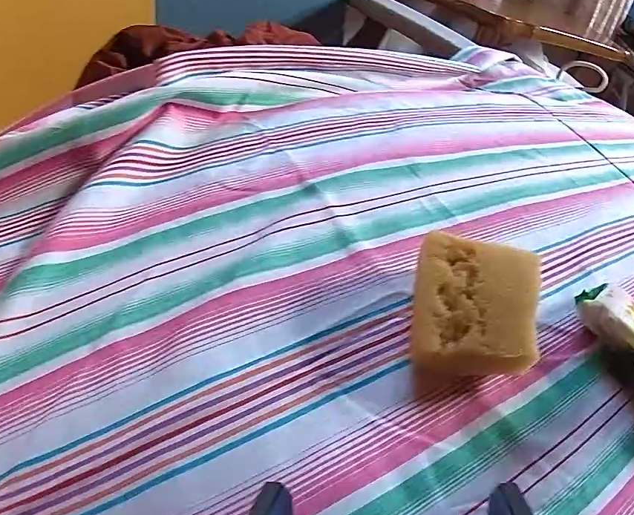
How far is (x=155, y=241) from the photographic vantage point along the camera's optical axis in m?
0.236

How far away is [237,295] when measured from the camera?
0.212m

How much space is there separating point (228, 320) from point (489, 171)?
0.230 meters

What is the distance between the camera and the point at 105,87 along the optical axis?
340 mm

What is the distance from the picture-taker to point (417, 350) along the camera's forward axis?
0.178 meters

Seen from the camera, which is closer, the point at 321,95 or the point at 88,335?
the point at 88,335

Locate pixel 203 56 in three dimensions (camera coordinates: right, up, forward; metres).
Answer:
(-0.094, 0.164, 0.336)

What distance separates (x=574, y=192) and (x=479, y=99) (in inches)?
5.93

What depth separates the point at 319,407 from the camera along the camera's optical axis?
175mm

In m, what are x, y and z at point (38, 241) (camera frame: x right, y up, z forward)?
(-0.149, 0.018, 0.213)

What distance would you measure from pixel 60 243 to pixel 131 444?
4.70 inches

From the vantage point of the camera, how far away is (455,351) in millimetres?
174

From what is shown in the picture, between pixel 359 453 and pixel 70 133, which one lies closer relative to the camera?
pixel 359 453

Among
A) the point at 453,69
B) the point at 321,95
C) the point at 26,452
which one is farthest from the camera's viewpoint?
the point at 453,69

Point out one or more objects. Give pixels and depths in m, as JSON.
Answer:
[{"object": "cluttered desk", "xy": [511, 7], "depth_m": 0.856}, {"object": "packet", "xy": [622, 315], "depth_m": 0.199}, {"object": "sponge block", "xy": [474, 313], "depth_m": 0.183}]

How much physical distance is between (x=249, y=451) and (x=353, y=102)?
300 millimetres

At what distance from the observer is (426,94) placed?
0.411 m

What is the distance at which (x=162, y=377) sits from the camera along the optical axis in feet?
0.584
